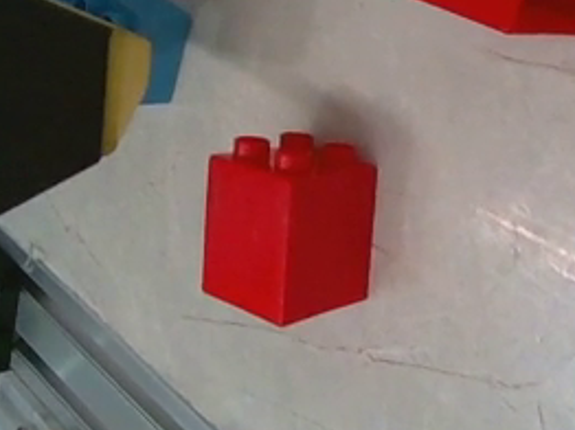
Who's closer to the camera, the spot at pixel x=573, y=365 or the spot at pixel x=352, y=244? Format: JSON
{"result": "spot at pixel x=573, y=365"}
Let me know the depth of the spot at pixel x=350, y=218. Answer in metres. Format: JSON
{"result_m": 0.228}
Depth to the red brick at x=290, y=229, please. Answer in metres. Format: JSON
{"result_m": 0.215}
